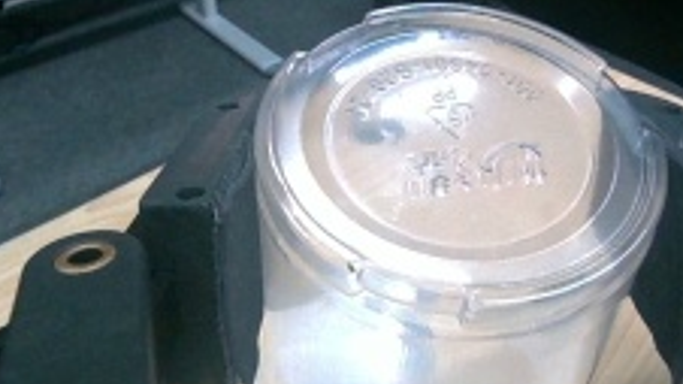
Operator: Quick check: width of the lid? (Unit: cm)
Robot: 5.3 centimeters
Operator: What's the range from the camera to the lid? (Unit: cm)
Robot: 8.9 centimeters
